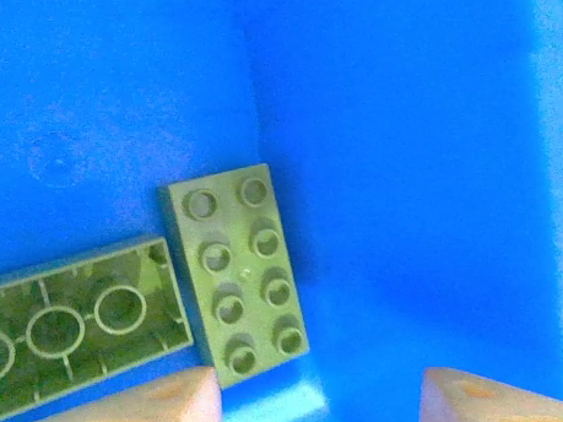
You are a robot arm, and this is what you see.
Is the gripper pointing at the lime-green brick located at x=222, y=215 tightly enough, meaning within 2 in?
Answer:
yes
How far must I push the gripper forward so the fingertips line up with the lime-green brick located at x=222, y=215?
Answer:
61 mm or so.
